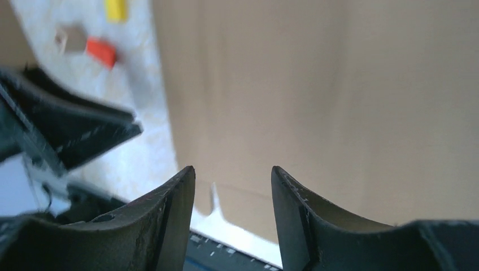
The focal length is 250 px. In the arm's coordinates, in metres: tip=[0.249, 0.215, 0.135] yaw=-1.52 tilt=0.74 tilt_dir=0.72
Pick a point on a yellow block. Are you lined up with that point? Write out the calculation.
Yellow block: at (117, 15)
Where the gripper would land if lowered straight down: (293, 125)
Error right in the image ≈ -0.234 m
Error up in the image ≈ 0.116 m
Image right, in the arm's axes = (cos(yaw), sin(yaw)) = (cos(-1.52), sin(-1.52)) = (0.051, -0.999)
Image up, in the arm's axes = (-sin(yaw), cos(yaw)) = (0.999, 0.051)
Move = error right * image right + error up * image up = -0.234 * (0.051, -0.999) + 0.116 * (0.999, 0.051) = (0.104, 0.240) m
Target = tip + move = (0.249, 0.215) + (0.104, 0.240) = (0.353, 0.455) m
Distance to move = sqrt(0.104^2 + 0.240^2) = 0.262 m
Lined up (within 0.02 m)? 0.262 >= 0.02, so no
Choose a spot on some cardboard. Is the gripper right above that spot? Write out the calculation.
Cardboard: at (321, 87)
Where the gripper would land if lowered straight down: (293, 125)
Error right in the image ≈ 0.024 m
Error up in the image ≈ 0.040 m
Image right, in the arm's axes = (cos(yaw), sin(yaw)) = (cos(-1.52), sin(-1.52)) = (0.051, -0.999)
Image up, in the arm's axes = (-sin(yaw), cos(yaw)) = (0.999, 0.051)
Move = error right * image right + error up * image up = 0.024 * (0.051, -0.999) + 0.040 * (0.999, 0.051) = (0.041, -0.022) m
Target = tip + move = (0.249, 0.215) + (0.041, -0.022) = (0.290, 0.193) m
Distance to move = sqrt(0.041^2 + (-0.022)^2) = 0.047 m
Lined up (within 0.02 m)? 0.047 >= 0.02, so no
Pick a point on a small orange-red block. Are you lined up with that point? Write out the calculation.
Small orange-red block: at (100, 49)
Where the gripper would land if lowered straight down: (293, 125)
Error right in the image ≈ -0.275 m
Error up in the image ≈ 0.076 m
Image right, in the arm's axes = (cos(yaw), sin(yaw)) = (cos(-1.52), sin(-1.52)) = (0.051, -0.999)
Image up, in the arm's axes = (-sin(yaw), cos(yaw)) = (0.999, 0.051)
Move = error right * image right + error up * image up = -0.275 * (0.051, -0.999) + 0.076 * (0.999, 0.051) = (0.062, 0.279) m
Target = tip + move = (0.249, 0.215) + (0.062, 0.279) = (0.311, 0.494) m
Distance to move = sqrt(0.062^2 + 0.279^2) = 0.286 m
Lined up (within 0.02 m)? 0.286 >= 0.02, so no
